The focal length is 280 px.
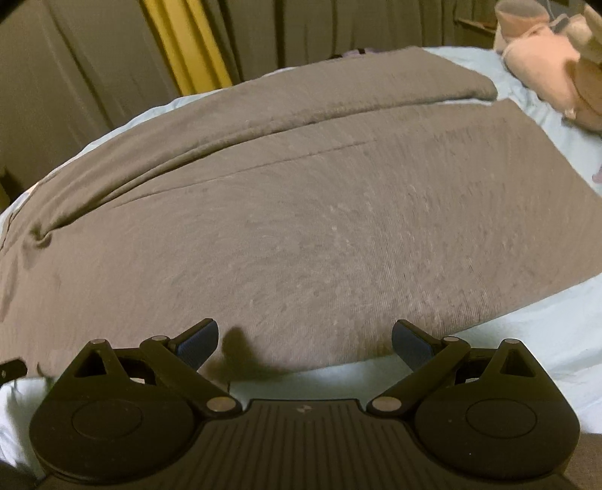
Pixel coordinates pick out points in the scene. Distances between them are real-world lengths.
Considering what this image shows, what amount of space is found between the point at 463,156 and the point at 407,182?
7.3 cm

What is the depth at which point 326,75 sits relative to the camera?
1.251 ft

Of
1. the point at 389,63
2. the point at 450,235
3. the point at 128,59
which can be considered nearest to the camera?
the point at 450,235

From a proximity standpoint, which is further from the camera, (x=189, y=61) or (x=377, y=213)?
(x=189, y=61)

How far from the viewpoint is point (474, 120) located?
0.831 feet

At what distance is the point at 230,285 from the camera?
0.197 meters

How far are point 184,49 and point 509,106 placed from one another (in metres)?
1.087

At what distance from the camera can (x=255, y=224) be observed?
222mm

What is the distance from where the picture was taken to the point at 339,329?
165mm

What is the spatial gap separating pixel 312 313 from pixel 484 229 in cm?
14.6

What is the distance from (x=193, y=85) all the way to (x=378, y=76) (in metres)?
0.916

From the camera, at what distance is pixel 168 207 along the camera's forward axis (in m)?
0.255

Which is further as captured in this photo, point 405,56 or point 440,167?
point 405,56

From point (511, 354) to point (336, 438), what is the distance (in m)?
0.069

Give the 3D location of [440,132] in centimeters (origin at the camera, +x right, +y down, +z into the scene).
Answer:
(14.3, -13.4, 25.1)

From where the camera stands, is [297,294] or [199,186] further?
[199,186]

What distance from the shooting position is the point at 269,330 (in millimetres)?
175

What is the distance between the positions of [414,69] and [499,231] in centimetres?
33.0

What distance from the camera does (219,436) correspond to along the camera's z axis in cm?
4.6

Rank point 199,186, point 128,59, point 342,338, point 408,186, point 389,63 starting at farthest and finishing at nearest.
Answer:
point 128,59
point 389,63
point 199,186
point 408,186
point 342,338

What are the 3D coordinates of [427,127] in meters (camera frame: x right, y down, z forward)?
(0.131, -0.140, 0.257)

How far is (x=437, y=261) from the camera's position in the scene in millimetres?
182

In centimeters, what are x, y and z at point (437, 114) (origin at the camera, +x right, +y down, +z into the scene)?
(15.4, -16.8, 27.0)
